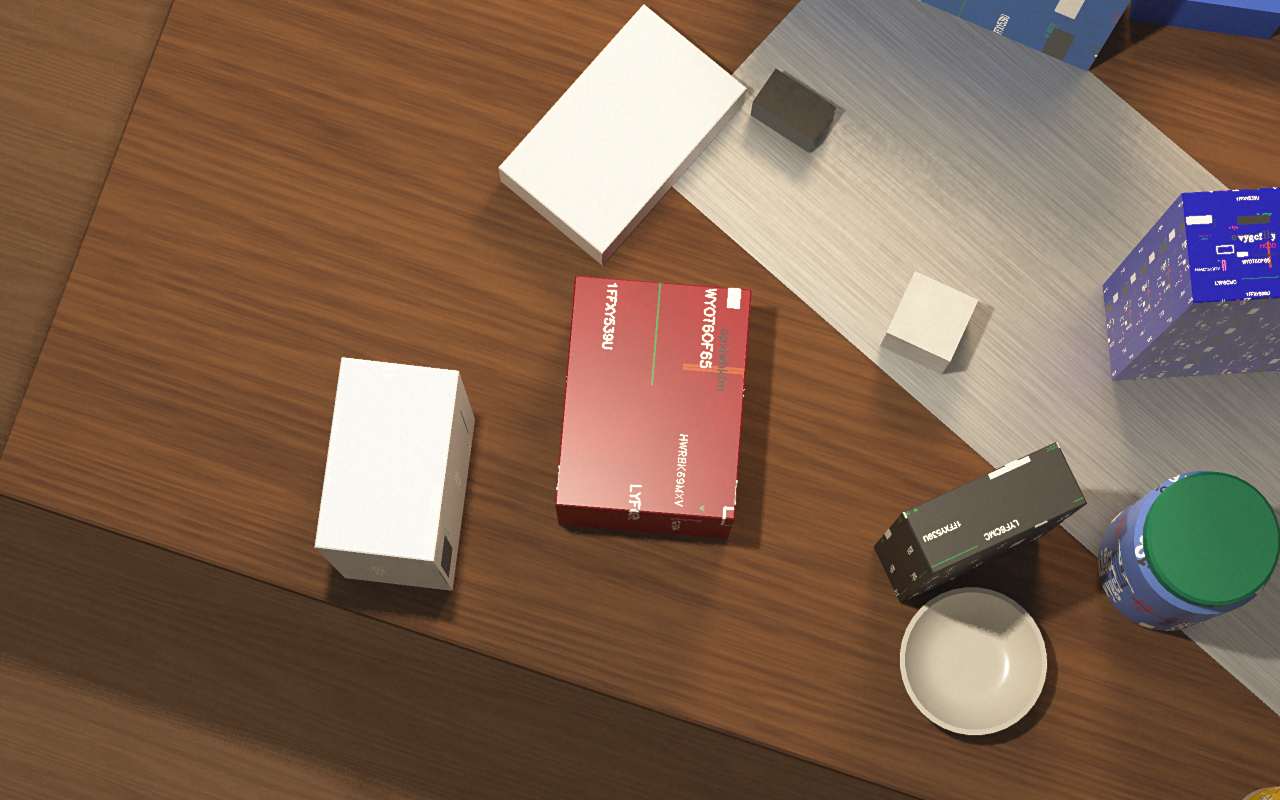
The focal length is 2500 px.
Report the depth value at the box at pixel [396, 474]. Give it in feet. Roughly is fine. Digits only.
4
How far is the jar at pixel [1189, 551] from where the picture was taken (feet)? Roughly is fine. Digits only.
4
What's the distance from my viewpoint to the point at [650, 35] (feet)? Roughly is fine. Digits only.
5
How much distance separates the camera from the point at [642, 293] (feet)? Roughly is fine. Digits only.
5
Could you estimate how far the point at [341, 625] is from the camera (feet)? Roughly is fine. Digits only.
7
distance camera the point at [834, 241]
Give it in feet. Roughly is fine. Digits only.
5
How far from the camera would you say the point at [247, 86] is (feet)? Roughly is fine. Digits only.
5
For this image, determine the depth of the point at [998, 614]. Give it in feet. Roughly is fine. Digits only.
5
